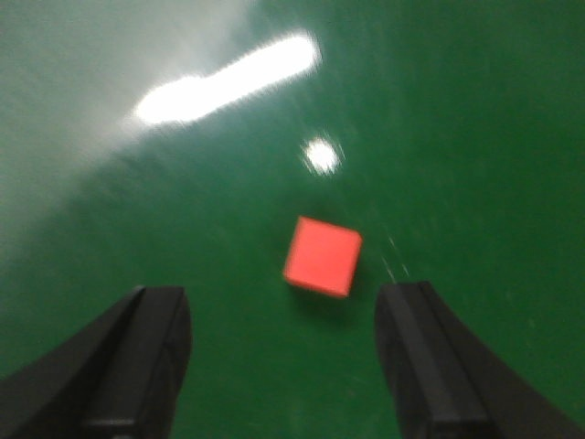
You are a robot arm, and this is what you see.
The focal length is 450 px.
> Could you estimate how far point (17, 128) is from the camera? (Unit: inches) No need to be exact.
About 12 in from the camera.
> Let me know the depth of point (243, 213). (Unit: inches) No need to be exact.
Estimated at 11 in.
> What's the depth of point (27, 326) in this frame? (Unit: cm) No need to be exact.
Close to 27 cm.
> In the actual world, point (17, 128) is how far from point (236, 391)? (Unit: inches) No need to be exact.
Close to 9 in.
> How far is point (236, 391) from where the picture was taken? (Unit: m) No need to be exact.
0.26 m.
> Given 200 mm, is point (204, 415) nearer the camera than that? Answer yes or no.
No
